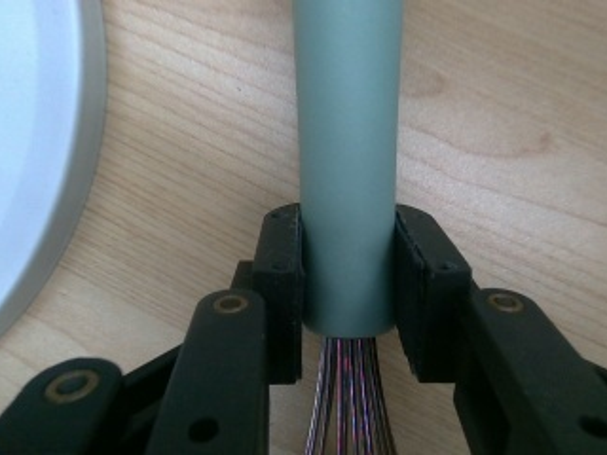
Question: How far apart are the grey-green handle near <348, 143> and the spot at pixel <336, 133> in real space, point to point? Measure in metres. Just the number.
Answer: 0.003

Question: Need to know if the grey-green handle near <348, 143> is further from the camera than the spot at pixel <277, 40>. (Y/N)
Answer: N

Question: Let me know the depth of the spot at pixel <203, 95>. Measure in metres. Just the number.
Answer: 0.115

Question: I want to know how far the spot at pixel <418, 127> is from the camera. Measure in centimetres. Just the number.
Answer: 11.3

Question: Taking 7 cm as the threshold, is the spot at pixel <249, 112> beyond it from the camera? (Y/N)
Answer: Y

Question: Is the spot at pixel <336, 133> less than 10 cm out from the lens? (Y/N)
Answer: Y

